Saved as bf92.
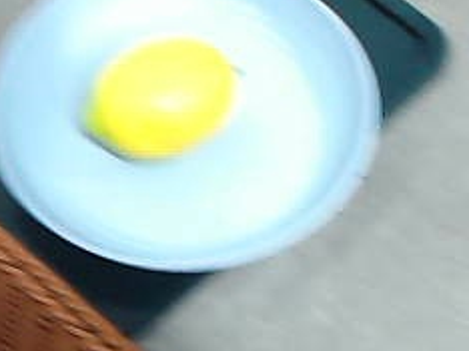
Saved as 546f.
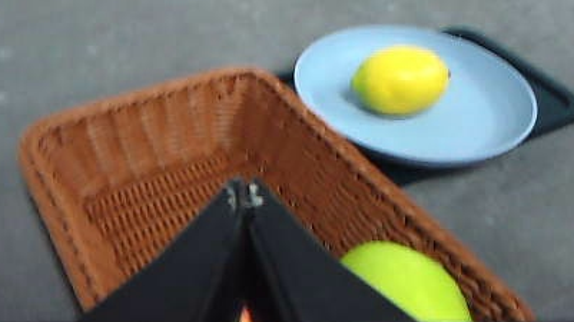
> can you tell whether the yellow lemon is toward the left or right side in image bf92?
left
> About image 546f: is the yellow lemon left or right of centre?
right
